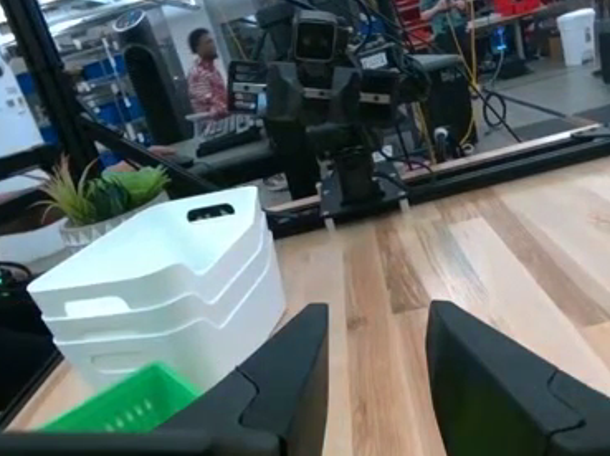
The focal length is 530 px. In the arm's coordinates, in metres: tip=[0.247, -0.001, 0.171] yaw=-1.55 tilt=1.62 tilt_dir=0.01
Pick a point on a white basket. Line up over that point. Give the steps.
White basket: pixel (210, 346)
Spot straight below the gripper: below the picture
Offset right in the picture ≈ -0.147 m
Offset up in the picture ≈ 0.291 m
Picture right, in the arm's axes = (cos(yaw), sin(yaw)) = (cos(-1.55), sin(-1.55)) = (0.021, -1.000)
Picture up, in the arm's axes = (-sin(yaw), cos(yaw)) = (1.000, 0.021)
Move = offset right × picture right + offset up × picture up = -0.147 × (0.021, -1.000) + 0.291 × (1.000, 0.021) = (0.288, 0.153) m
Goal = tip + move = (0.247, -0.001) + (0.288, 0.153) = (0.535, 0.152) m
Distance to move = √(0.288² + 0.153²) = 0.326 m
Lined up already (within 0.02 m)? 0.326 ≥ 0.02, so no
